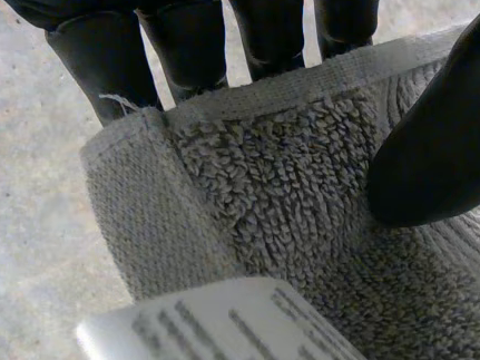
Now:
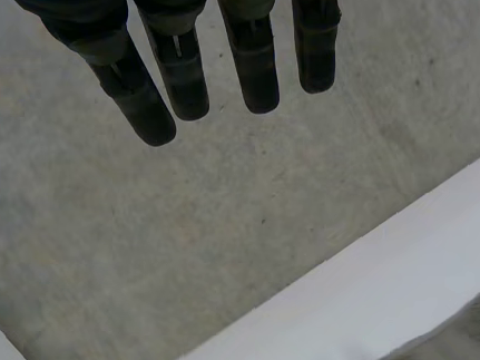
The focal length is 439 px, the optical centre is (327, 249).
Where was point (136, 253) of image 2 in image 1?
[36, 242]
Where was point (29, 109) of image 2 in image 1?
out of view
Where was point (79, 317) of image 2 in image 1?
out of view
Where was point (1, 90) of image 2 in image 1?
out of view
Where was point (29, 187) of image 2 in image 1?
out of view
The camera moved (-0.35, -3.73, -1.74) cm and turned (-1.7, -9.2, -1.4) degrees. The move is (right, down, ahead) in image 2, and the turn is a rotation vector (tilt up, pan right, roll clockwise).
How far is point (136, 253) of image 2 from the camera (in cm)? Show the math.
Same point in image 1: (36, 242)
Lens distortion: small
Corrected for the turn = (36, 242) rotated by (1.7, 9.2, 1.4) degrees = (129, 224)
Shift in y = 224 − 253 = -29 px
Pixels from centre = 224 − 249 = -25 px
Depth = (focal length × move down − pixels from centre × move ahead) ÷ shift = (439 × (-3.73) − (-25) × (-1.74)) ÷ (-29) = (-1637.47 − 43.5) ÷ (-29) = -1680.97 ÷ (-29) = 58.0 cm
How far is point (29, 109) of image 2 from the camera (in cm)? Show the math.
Same point in image 1: out of view, so can't triangulate
Depth ≈ 53.4 cm
